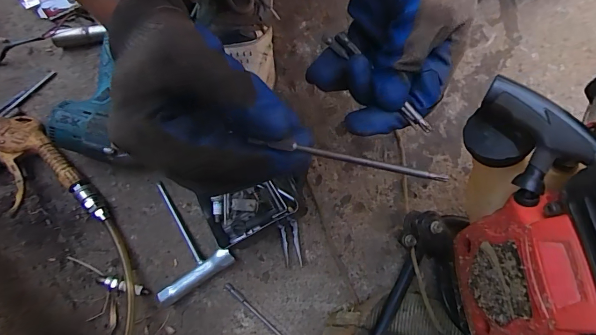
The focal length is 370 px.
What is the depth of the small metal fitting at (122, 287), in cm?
41.4
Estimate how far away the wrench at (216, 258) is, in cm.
42.4
